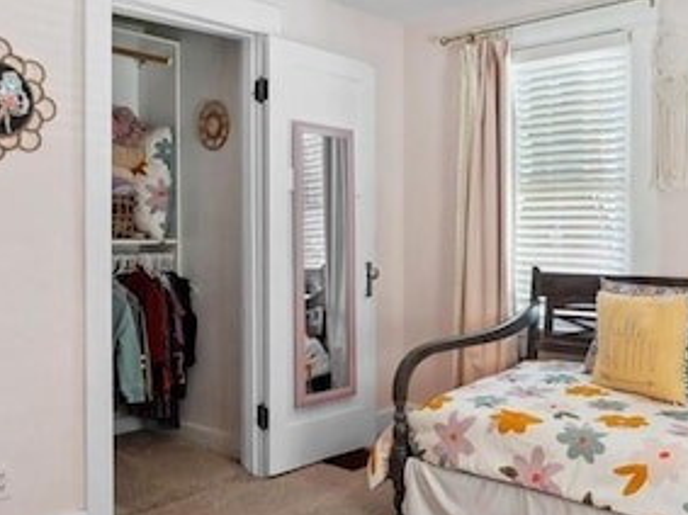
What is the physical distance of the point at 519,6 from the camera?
3.66 metres

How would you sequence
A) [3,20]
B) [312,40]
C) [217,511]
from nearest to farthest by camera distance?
[3,20], [217,511], [312,40]

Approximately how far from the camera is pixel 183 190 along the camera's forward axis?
4.19m

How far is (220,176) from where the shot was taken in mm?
3968

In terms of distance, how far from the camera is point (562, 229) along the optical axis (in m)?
3.56

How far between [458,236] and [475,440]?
1.44 m

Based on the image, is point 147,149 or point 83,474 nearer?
point 83,474

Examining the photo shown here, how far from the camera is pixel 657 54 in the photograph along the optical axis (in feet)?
10.4

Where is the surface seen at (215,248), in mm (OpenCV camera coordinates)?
(-698, -51, 4020)

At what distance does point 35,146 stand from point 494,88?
217cm

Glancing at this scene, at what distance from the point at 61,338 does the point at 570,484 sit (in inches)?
73.0

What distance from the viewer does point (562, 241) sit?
3.56m

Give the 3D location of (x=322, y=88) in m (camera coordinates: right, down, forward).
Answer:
(-0.11, -0.86, 3.68)

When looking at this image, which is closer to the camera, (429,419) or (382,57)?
(429,419)

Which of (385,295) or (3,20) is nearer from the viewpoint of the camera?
(3,20)

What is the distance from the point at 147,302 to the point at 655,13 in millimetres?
2804

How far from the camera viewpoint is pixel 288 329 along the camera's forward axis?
140 inches

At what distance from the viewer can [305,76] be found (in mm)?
3591

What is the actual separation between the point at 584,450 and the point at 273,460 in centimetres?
165

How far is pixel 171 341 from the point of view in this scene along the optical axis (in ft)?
12.9

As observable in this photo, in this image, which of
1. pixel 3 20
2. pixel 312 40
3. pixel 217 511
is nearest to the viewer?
pixel 3 20

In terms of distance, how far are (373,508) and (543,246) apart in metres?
1.52

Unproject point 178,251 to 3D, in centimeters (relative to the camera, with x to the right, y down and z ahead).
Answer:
(-94, -4, 423)
